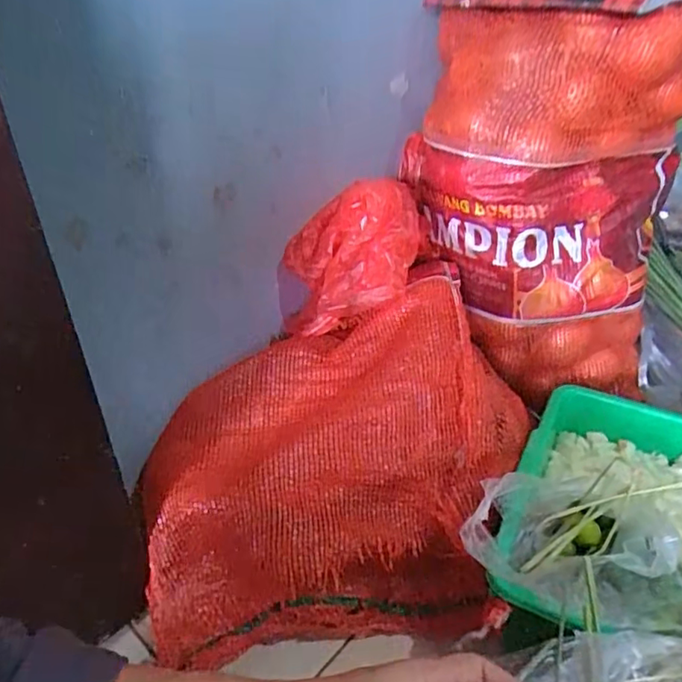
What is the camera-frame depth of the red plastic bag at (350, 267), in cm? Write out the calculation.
Edges: (279, 292), (419, 214)
True size parallel to the image plane ≈ 17.3 cm
Size in the image = √((419 - 279)² + (292 - 214)²) = 160 px
Focal length ≈ 570 px
Depth = focal length × true size / size in the image = 570 × 17.3 / 160 = 61.6 cm
